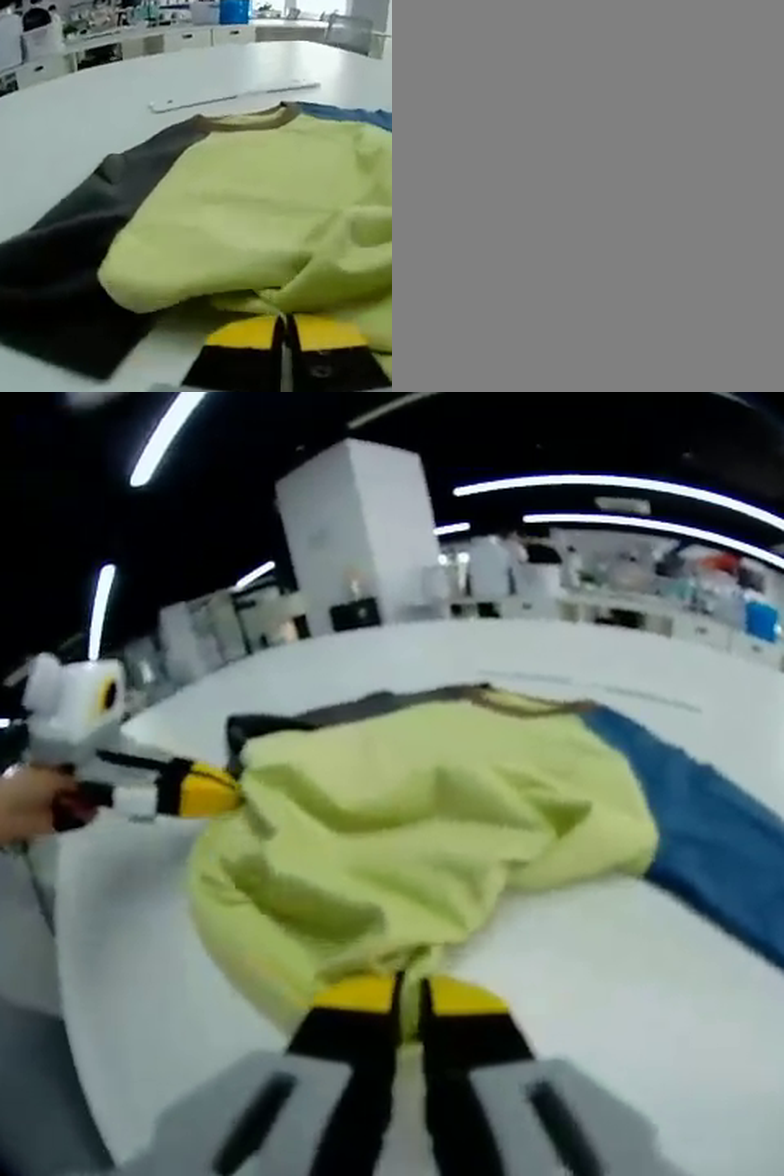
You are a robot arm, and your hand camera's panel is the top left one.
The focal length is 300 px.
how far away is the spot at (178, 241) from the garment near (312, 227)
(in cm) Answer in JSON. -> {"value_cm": 8.1}
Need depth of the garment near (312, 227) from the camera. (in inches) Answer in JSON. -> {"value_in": 6.7}
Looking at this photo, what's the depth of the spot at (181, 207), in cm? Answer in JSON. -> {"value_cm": 21.0}
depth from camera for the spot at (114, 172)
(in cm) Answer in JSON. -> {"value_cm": 27.0}
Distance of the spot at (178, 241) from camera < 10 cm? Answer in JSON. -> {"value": false}
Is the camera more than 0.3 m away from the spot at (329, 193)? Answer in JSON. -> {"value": false}
